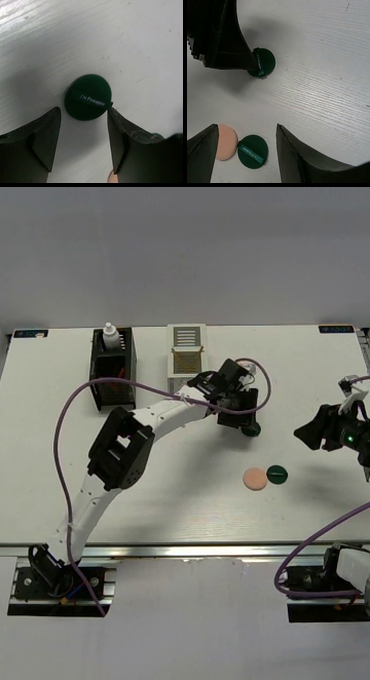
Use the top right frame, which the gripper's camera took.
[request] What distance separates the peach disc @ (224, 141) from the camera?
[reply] 0.305 metres.
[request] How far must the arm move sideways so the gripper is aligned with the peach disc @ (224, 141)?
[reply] 0.045 metres left.
